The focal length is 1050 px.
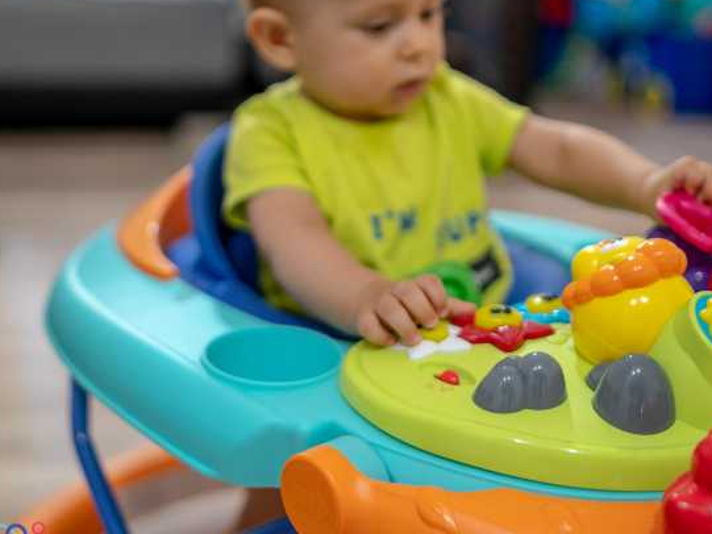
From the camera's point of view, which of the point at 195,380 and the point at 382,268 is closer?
the point at 195,380

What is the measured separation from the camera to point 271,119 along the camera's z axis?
765 mm

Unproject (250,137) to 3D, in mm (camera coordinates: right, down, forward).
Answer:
(-75, -93, 751)

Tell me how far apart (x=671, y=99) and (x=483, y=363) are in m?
2.64

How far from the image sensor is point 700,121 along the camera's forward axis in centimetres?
292

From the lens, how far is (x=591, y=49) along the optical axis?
3.12 metres

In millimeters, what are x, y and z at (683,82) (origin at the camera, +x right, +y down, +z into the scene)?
(926, -523, 2966)

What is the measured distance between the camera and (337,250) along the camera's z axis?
66 cm

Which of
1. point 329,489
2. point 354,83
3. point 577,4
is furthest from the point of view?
point 577,4

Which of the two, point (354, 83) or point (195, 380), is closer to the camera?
point (195, 380)

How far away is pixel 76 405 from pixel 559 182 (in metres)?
0.40

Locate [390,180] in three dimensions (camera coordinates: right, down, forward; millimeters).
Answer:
(25, -64, 774)

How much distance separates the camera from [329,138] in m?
0.76

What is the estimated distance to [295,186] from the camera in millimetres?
713

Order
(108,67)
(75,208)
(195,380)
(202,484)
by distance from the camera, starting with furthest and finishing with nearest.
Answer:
(108,67), (75,208), (202,484), (195,380)

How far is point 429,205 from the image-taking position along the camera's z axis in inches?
31.2

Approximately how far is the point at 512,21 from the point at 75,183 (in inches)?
43.9

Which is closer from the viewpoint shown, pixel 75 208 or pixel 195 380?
pixel 195 380

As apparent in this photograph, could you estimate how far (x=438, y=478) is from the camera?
477mm

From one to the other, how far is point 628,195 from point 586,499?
32 cm

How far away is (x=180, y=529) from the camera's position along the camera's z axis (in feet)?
3.19

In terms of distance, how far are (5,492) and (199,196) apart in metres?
0.41

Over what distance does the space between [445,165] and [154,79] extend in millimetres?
1916
